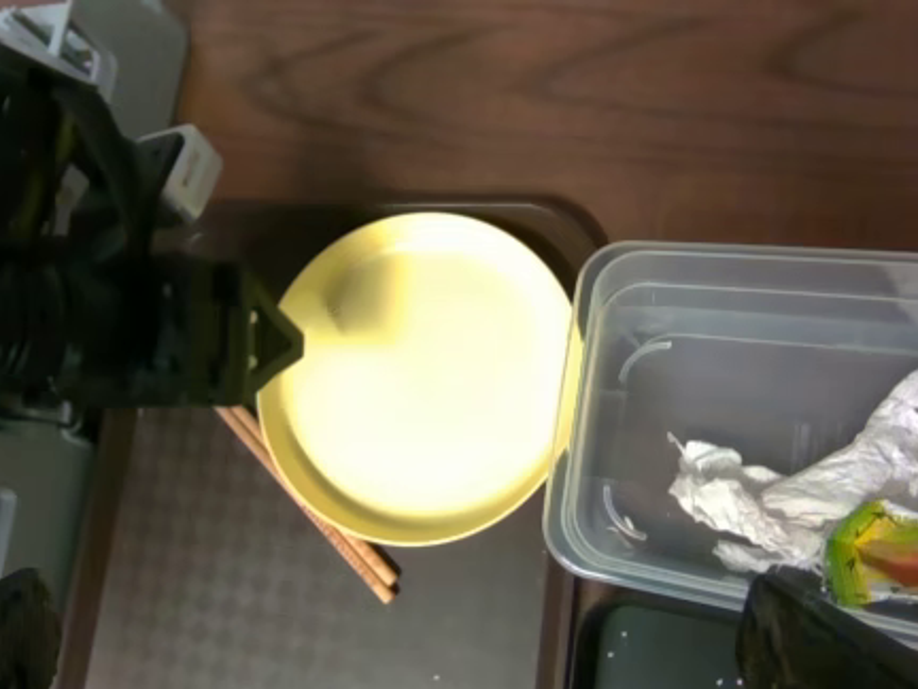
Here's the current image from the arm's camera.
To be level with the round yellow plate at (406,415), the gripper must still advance 27.9 centimeters.
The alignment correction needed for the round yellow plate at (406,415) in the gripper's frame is 0.8 centimeters right and 11.1 centimeters down.
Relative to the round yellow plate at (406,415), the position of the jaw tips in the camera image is lower.
